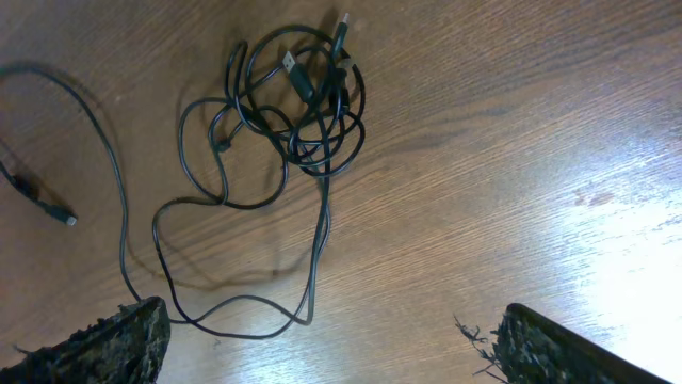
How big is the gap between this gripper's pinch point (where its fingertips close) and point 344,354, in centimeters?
28.0

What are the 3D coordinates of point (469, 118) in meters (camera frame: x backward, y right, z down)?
(-0.253, 0.096, -0.053)

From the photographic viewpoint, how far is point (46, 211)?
1.238 ft

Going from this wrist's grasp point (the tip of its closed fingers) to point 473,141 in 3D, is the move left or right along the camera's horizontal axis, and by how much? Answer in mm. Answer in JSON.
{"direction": "right", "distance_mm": 101}

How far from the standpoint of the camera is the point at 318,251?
316 millimetres

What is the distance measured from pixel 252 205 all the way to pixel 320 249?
74 millimetres

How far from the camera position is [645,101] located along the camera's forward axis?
22.5 cm

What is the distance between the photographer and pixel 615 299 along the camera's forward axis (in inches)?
10.46

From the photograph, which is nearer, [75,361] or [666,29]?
[75,361]

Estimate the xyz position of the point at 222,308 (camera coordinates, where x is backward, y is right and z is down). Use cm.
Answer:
(-36.4, -12.2, 12.4)

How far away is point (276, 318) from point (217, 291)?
6.8cm

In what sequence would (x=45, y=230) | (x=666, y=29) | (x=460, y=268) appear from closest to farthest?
1. (x=666, y=29)
2. (x=460, y=268)
3. (x=45, y=230)

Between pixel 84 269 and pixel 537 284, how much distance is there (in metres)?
0.47

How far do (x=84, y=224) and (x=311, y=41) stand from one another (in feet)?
1.05

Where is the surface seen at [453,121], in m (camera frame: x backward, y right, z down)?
(-0.256, 0.086, -0.052)

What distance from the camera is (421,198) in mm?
279

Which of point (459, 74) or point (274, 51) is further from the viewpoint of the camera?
point (274, 51)

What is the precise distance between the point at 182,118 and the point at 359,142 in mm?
162

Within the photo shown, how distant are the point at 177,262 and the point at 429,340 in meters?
0.26

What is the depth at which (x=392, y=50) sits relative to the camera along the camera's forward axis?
0.25m

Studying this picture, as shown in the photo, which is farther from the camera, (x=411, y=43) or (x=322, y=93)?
(x=322, y=93)

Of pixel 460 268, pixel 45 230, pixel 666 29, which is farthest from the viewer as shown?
pixel 45 230

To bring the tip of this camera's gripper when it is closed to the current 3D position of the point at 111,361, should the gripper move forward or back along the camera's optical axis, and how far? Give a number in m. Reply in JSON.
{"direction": "back", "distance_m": 0.024}

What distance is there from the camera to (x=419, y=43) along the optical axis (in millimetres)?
247

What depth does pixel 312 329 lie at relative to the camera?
1.126ft

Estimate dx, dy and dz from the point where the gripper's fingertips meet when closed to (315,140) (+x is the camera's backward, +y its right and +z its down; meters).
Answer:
(-0.188, -0.018, -0.076)

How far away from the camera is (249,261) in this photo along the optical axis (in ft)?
1.11
